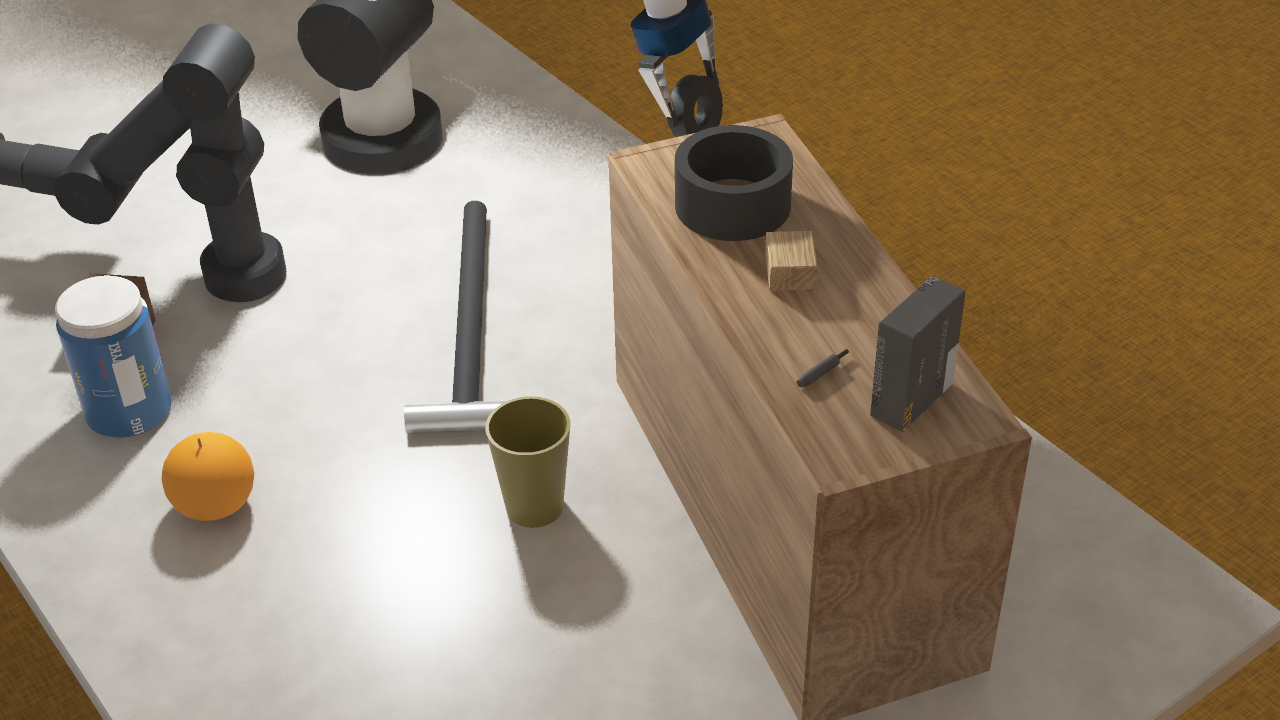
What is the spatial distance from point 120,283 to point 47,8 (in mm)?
805

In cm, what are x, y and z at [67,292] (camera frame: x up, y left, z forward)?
(6.2, 52.2, 159.8)

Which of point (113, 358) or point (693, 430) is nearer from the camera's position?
point (693, 430)

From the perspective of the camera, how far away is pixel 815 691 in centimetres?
136.0

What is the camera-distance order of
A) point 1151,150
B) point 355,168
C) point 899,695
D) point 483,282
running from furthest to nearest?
point 1151,150 > point 355,168 > point 483,282 > point 899,695

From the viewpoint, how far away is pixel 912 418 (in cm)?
126.4

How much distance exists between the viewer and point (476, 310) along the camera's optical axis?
68.85 inches

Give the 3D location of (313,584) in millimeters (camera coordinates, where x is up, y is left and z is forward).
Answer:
(-194, 282, 1513)

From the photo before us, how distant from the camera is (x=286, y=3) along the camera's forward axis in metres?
2.252

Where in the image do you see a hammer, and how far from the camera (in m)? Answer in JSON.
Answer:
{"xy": [466, 342], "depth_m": 1.709}

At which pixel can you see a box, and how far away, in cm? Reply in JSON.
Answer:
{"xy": [916, 352], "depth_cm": 121.7}

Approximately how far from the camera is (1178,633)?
57.29 inches

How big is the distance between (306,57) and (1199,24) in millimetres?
2172

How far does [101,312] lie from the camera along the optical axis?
1.575 metres

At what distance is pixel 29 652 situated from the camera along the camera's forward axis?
233.1 cm

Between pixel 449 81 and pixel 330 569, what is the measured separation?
2.558 feet

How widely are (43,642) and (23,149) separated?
84.1 centimetres

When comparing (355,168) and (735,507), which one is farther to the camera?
(355,168)

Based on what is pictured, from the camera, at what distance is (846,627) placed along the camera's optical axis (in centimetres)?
132.1
